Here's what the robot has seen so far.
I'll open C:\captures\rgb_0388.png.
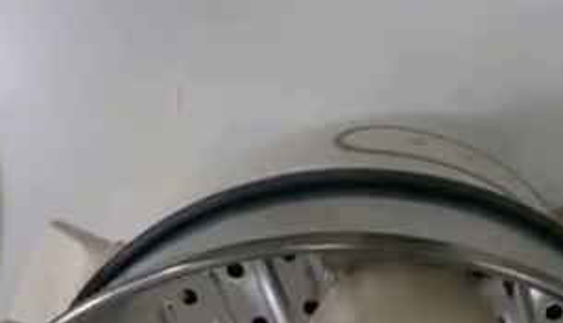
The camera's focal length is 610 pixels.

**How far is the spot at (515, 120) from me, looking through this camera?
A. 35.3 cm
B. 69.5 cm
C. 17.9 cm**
A

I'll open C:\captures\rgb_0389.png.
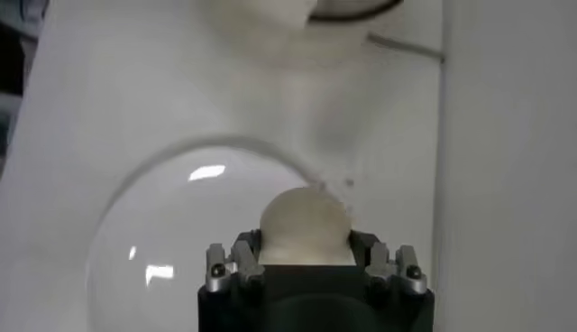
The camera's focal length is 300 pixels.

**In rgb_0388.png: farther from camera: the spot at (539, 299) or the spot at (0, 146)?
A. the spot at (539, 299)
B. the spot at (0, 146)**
B

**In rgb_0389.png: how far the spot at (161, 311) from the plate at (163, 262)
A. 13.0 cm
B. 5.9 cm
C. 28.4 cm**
B

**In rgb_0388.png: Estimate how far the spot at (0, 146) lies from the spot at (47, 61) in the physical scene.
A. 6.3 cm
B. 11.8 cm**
A

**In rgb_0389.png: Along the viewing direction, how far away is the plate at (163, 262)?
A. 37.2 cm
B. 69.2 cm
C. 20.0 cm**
A

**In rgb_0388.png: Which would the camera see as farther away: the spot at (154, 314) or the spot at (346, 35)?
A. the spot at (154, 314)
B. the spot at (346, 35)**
B

